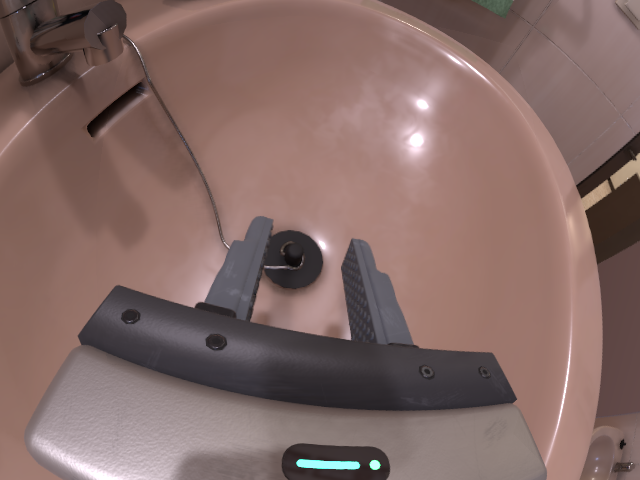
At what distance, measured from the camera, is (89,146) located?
0.477ft

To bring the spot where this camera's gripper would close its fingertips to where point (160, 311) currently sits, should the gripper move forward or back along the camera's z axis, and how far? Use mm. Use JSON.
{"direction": "back", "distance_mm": 96}

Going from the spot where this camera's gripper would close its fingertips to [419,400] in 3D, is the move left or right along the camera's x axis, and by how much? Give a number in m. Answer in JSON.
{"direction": "right", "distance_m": 0.028}

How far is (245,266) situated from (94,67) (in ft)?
0.602

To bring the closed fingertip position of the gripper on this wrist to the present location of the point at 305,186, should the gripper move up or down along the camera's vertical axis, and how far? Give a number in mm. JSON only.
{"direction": "up", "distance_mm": 53}

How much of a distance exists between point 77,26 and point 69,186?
0.353 ft

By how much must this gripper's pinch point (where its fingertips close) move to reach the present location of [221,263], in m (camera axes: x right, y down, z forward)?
(-0.072, 0.016, 0.064)

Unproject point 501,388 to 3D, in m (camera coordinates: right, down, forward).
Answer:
(0.051, 0.041, 0.061)

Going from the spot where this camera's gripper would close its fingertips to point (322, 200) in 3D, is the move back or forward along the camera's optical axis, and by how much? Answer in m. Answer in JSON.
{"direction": "forward", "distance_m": 0.114}

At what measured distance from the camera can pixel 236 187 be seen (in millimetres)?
244

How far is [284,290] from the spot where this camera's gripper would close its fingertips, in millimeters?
86

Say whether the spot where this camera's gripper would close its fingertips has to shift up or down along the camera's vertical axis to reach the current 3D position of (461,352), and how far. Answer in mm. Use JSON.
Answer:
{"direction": "down", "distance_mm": 30}

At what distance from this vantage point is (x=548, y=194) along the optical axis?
0.189m

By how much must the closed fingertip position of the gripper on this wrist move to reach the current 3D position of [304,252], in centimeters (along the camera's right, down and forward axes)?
(-0.7, 0.8, 8.5)

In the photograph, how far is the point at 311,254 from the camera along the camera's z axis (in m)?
0.239

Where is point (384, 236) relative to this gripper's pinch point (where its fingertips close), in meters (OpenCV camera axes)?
(0.066, -0.005, 0.107)

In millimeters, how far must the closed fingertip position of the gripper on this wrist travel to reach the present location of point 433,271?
134

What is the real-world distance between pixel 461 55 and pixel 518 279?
26.5cm

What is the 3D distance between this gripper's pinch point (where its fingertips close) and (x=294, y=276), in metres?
0.080

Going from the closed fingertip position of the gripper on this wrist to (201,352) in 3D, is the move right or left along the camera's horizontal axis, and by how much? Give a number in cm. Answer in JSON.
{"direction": "left", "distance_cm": 1.8}
